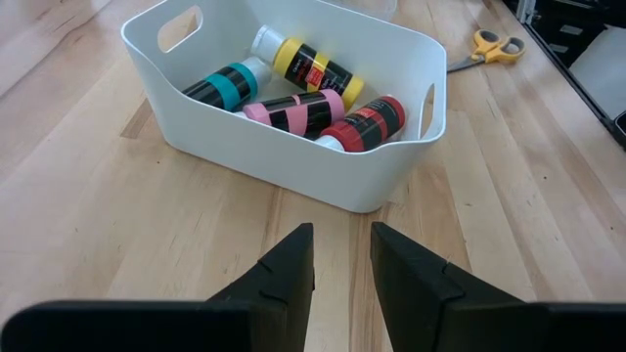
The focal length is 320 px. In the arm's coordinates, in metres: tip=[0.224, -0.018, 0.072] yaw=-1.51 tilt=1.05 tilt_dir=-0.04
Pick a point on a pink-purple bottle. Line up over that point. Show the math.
Pink-purple bottle: pixel (300, 113)
Going straight down, the gripper lands at: (305, 313)
Error right in the picture: about -0.012 m
Error up in the picture: about 0.128 m
Picture right, in the arm's axes = (cos(yaw), sin(yaw)) = (cos(-1.51), sin(-1.51)) = (0.061, -0.998)
Picture up, in the arm's axes = (-sin(yaw), cos(yaw)) = (0.998, 0.061)
Move = error right * picture right + error up * picture up = -0.012 * (0.061, -0.998) + 0.128 * (0.998, 0.061) = (0.127, 0.020) m
Target = tip + move = (0.224, -0.018) + (0.127, 0.020) = (0.351, 0.002) m
Length of the move = sqrt(0.127^2 + 0.020^2) = 0.129 m
Lined up before moving (within 0.02 m)? 0.129 >= 0.02, so no
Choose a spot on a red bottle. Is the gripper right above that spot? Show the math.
Red bottle: pixel (355, 135)
Going straight down, the gripper lands at: (305, 313)
Error right in the picture: about 0.027 m
Error up in the picture: about 0.111 m
Picture right, in the arm's axes = (cos(yaw), sin(yaw)) = (cos(-1.51), sin(-1.51)) = (0.061, -0.998)
Picture up, in the arm's axes = (-sin(yaw), cos(yaw)) = (0.998, 0.061)
Move = error right * picture right + error up * picture up = 0.027 * (0.061, -0.998) + 0.111 * (0.998, 0.061) = (0.112, -0.020) m
Target = tip + move = (0.224, -0.018) + (0.112, -0.020) = (0.336, -0.038) m
Length of the move = sqrt(0.112^2 + (-0.020)^2) = 0.114 m
Lined up (within 0.02 m)? 0.114 >= 0.02, so no
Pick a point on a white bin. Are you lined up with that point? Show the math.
White bin: pixel (387, 53)
Going straight down, the gripper lands at: (305, 313)
Error right in the picture: about 0.055 m
Error up in the picture: about 0.192 m
Picture right, in the arm's axes = (cos(yaw), sin(yaw)) = (cos(-1.51), sin(-1.51)) = (0.061, -0.998)
Picture up, in the arm's axes = (-sin(yaw), cos(yaw)) = (0.998, 0.061)
Move = error right * picture right + error up * picture up = 0.055 * (0.061, -0.998) + 0.192 * (0.998, 0.061) = (0.195, -0.043) m
Target = tip + move = (0.224, -0.018) + (0.195, -0.043) = (0.419, -0.061) m
Length of the move = sqrt(0.195^2 + (-0.043)^2) = 0.200 m
Lined up (within 0.02 m)? 0.200 >= 0.02, so no
